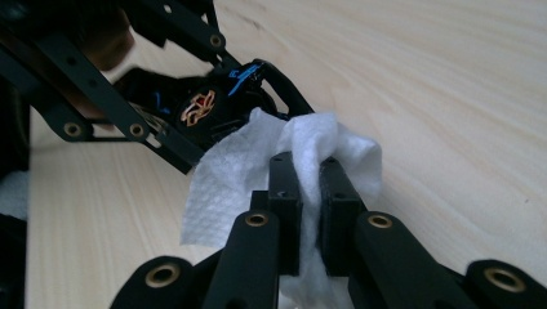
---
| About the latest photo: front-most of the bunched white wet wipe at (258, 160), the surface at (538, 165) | The bunched white wet wipe at (258, 160) |
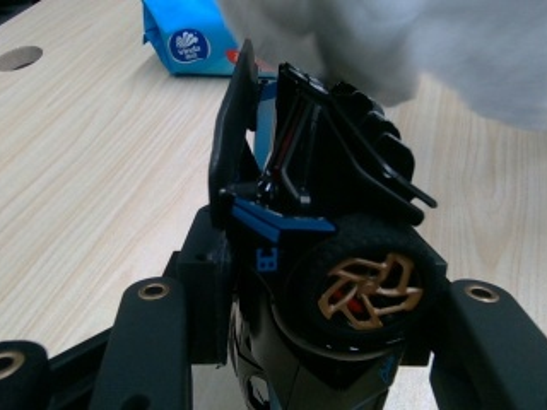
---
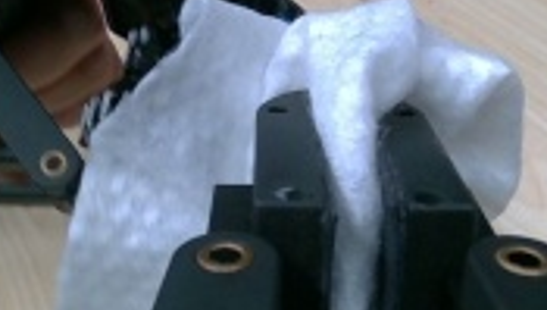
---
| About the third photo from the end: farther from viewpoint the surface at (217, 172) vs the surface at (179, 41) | The surface at (179, 41) |
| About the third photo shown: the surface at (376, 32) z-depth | 10.1 centimeters |
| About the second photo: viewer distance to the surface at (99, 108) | 30.9 centimeters |
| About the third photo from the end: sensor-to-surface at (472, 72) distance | 17.9 centimeters |
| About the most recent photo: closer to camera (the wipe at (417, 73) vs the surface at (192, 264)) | The surface at (192, 264) |
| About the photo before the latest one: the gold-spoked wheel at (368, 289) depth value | 7.2 centimeters |
